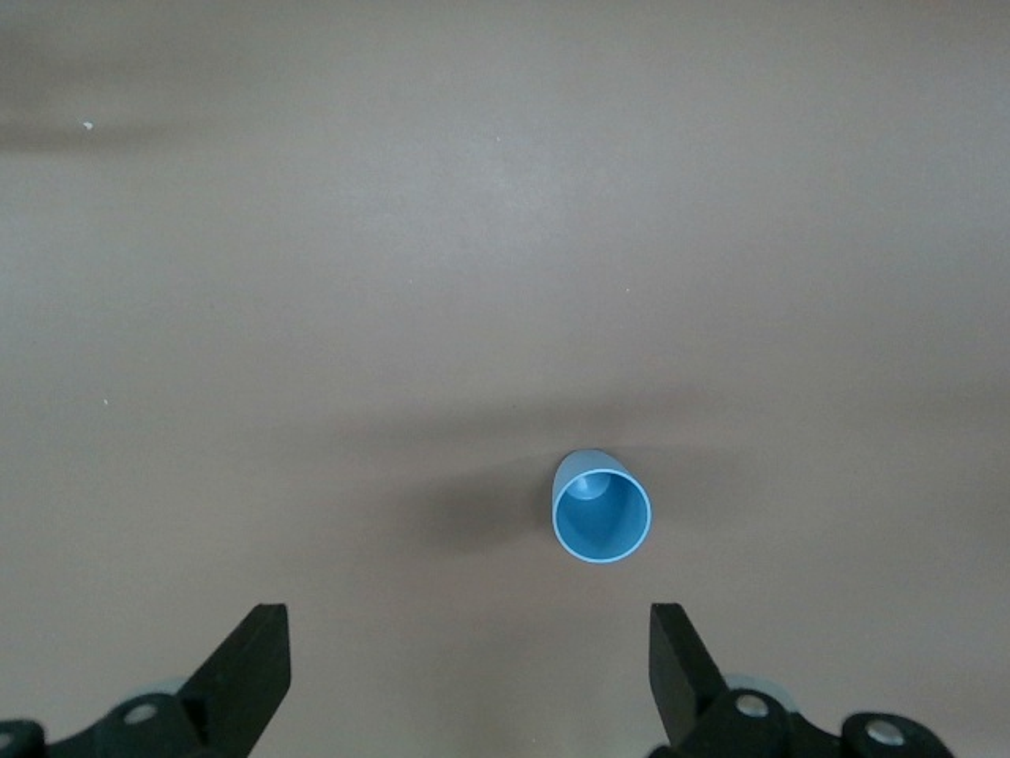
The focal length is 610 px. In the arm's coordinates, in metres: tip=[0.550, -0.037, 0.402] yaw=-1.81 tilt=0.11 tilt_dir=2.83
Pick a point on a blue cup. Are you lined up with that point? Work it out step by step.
Blue cup: at (600, 512)
Going straight down, the gripper lands at: (502, 368)
Gap right in the picture ≈ 0.088 m
Gap up in the picture ≈ -0.131 m
Picture right, in the arm's axes = (cos(yaw), sin(yaw)) = (cos(-1.81), sin(-1.81)) = (-0.237, -0.972)
Picture up, in the arm's axes = (-sin(yaw), cos(yaw)) = (0.972, -0.237)
Move = gap right * picture right + gap up * picture up = 0.088 * (-0.237, -0.972) + (-0.131) * (0.972, -0.237) = (-0.148, -0.054) m
Goal = tip + move = (0.550, -0.037) + (-0.148, -0.054) = (0.402, -0.091) m
Length of the move = sqrt((-0.148)^2 + (-0.054)^2) = 0.158 m
Lined up (within 0.02 m)? 0.158 >= 0.02, so no
